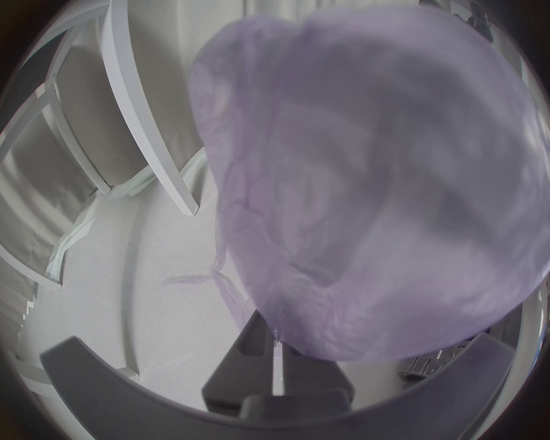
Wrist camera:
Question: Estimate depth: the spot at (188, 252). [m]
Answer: 0.235

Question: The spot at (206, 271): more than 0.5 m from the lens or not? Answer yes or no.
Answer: no

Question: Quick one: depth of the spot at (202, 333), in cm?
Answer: 16.8

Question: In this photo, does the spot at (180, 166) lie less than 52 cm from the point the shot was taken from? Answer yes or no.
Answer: yes

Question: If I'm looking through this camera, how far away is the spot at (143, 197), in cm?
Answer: 30.1

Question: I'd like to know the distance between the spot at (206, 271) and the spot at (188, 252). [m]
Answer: 0.051

